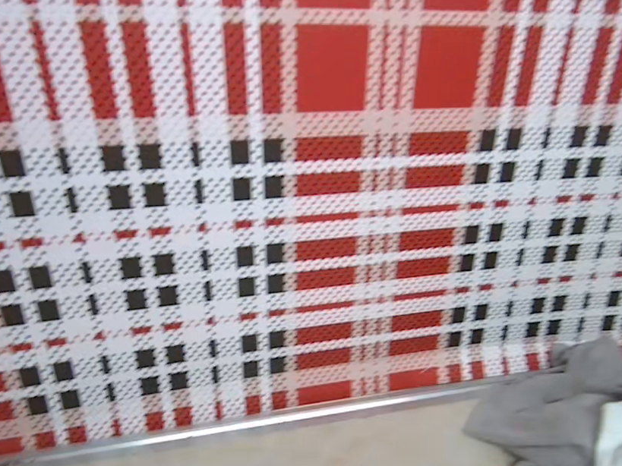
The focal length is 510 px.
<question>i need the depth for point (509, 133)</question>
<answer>approximately 539 millimetres</answer>
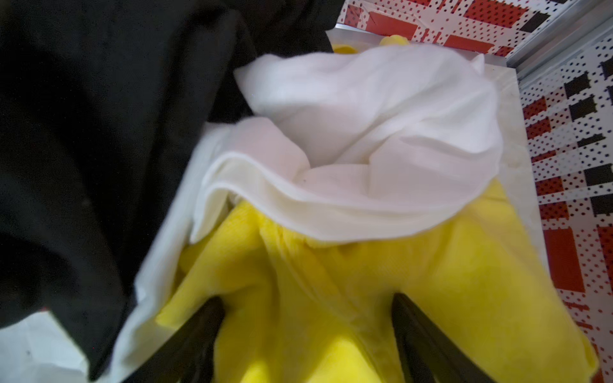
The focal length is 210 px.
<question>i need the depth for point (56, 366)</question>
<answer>approximately 161 millimetres</answer>
